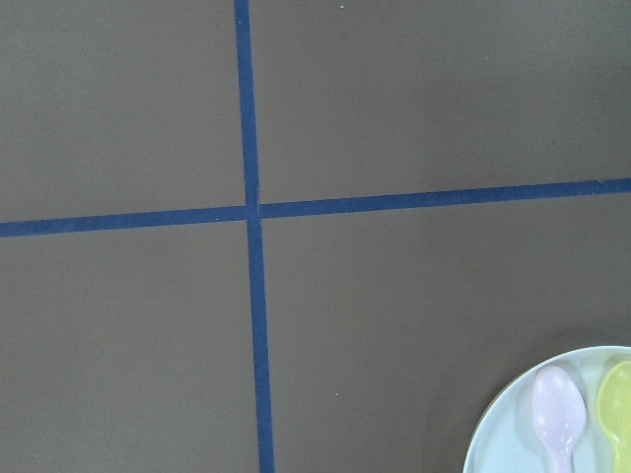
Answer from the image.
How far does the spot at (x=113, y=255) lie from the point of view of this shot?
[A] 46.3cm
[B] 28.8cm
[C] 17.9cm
B
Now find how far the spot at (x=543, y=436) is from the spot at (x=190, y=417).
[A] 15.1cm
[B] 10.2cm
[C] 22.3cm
C
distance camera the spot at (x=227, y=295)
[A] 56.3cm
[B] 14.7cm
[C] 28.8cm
C
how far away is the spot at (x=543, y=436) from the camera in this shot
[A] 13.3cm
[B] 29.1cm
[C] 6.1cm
B
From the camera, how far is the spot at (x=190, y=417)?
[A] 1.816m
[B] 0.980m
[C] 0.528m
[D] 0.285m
D
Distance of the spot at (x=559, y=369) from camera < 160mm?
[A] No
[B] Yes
A
